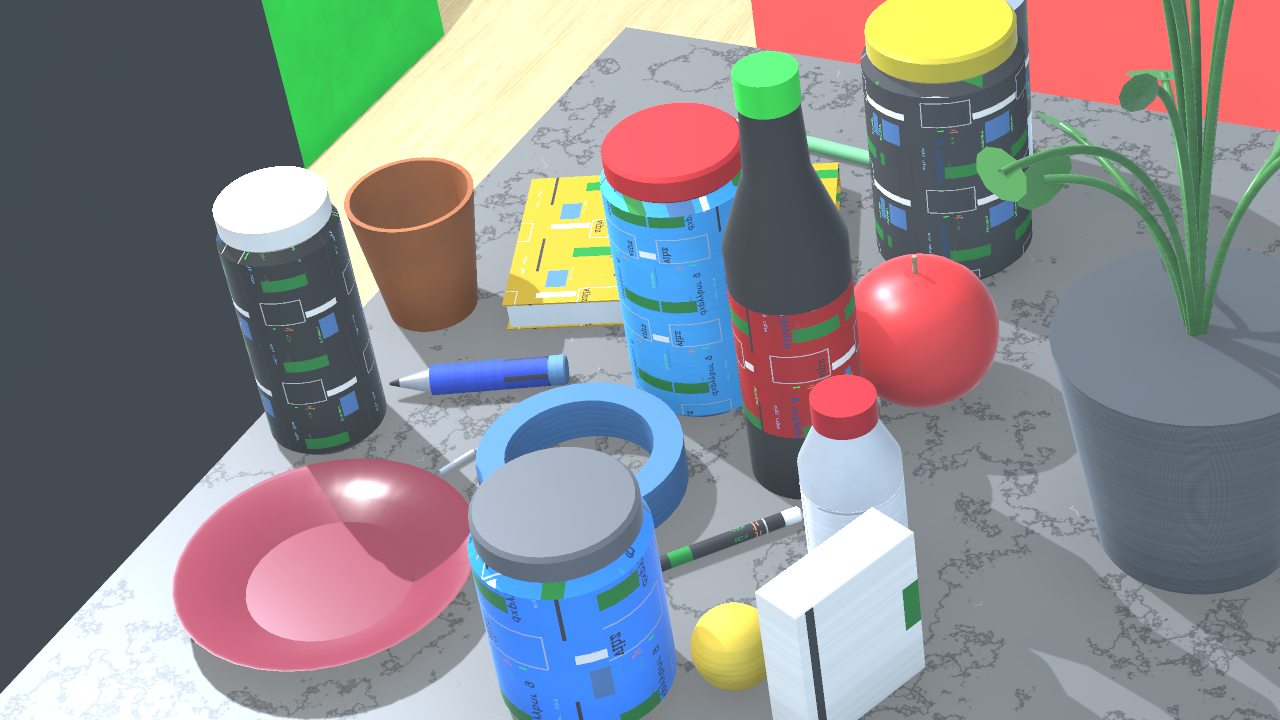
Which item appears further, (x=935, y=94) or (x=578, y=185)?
(x=578, y=185)

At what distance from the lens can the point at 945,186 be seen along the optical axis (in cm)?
129.5

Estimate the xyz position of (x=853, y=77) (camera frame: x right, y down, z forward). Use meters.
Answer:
(0.132, -0.174, 1.520)

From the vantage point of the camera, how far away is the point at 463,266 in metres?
1.352

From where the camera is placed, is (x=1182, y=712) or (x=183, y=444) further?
(x=183, y=444)

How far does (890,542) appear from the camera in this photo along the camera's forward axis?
106.2 centimetres

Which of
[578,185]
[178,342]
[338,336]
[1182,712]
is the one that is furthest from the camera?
[178,342]

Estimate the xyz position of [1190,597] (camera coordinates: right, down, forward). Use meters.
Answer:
(0.253, 0.109, 1.131)

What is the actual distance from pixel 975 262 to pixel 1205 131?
0.302 meters

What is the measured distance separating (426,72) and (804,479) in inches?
86.56

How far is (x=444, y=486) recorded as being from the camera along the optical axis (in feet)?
4.054

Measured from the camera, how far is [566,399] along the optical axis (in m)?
1.268

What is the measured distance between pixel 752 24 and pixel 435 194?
1.891 meters

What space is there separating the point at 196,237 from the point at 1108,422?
0.873 m

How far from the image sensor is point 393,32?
3189 millimetres

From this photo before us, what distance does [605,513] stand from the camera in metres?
1.061

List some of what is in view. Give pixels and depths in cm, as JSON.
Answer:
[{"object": "jar", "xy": [675, 250], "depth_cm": 120.7}, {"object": "box", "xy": [843, 623], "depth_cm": 105.9}]

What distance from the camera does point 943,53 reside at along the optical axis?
1.257 metres
